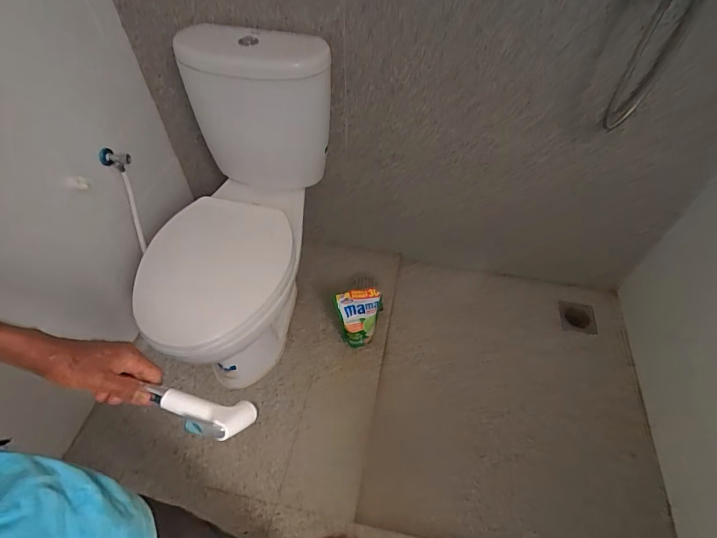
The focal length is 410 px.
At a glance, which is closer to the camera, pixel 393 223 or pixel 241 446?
pixel 241 446

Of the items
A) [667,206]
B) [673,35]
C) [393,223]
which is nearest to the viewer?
[673,35]

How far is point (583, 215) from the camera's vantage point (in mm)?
1288

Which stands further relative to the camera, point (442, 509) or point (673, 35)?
point (442, 509)

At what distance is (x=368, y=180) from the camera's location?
53.74 inches

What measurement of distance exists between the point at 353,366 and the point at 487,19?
99.4cm

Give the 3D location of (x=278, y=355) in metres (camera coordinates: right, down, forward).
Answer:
(-0.258, 0.282, 1.317)

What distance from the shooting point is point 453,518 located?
40.53 inches

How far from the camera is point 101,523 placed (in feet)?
1.317

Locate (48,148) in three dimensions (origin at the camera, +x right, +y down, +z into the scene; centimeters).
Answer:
(-74.1, -28.8, 96.9)

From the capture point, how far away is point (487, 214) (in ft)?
4.569

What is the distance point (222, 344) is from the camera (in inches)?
35.10

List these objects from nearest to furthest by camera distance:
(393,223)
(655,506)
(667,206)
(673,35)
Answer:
1. (673,35)
2. (655,506)
3. (667,206)
4. (393,223)

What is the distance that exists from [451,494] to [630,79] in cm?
109.6

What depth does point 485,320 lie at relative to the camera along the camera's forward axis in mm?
1431

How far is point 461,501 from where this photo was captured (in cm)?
105.8

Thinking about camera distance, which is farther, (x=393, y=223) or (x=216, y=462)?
(x=393, y=223)

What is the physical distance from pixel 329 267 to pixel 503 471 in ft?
2.821

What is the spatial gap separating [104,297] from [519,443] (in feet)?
3.857

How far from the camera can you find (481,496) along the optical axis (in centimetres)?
107.1

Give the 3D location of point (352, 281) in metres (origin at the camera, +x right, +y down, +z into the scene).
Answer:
(-0.024, 0.046, 1.483)

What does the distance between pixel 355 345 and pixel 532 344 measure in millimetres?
601

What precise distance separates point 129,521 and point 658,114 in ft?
4.251
